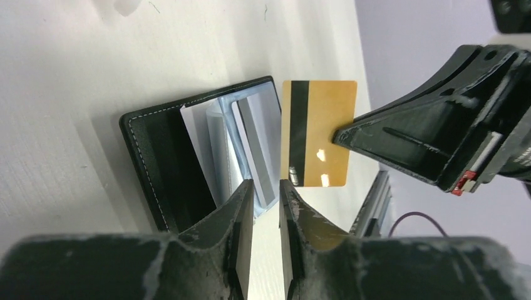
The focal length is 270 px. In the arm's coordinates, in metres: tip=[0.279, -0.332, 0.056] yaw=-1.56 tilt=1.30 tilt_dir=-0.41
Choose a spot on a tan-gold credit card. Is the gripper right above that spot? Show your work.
Tan-gold credit card: pixel (317, 101)
Going straight down, the gripper lands at: (217, 187)
Gap right in the image ≈ 0.051 m
Gap up in the image ≈ 0.061 m
Image right, in the arm's axes = (cos(yaw), sin(yaw)) = (cos(-1.56), sin(-1.56)) = (0.011, -1.000)
Image up, in the arm's axes = (-sin(yaw), cos(yaw)) = (1.000, 0.011)
Move = gap right * image right + gap up * image up = 0.051 * (0.011, -1.000) + 0.061 * (1.000, 0.011) = (0.062, -0.050) m
Target = tip + move = (0.279, -0.332) + (0.062, -0.050) = (0.341, -0.382) m
Length of the move = sqrt(0.062^2 + (-0.050)^2) = 0.080 m
Lined up (within 0.02 m)? 0.080 >= 0.02, so no
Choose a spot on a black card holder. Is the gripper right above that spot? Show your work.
Black card holder: pixel (181, 203)
Going straight down, the gripper lands at: (217, 187)
Gap right in the image ≈ -0.025 m
Gap up in the image ≈ -0.011 m
Image right, in the arm's axes = (cos(yaw), sin(yaw)) = (cos(-1.56), sin(-1.56)) = (0.011, -1.000)
Image up, in the arm's axes = (-sin(yaw), cos(yaw)) = (1.000, 0.011)
Move = gap right * image right + gap up * image up = -0.025 * (0.011, -1.000) + (-0.011) * (1.000, 0.011) = (-0.011, 0.025) m
Target = tip + move = (0.279, -0.332) + (-0.011, 0.025) = (0.268, -0.307) m
Length of the move = sqrt((-0.011)^2 + 0.025^2) = 0.027 m
Lined up (within 0.02 m)? 0.027 >= 0.02, so no
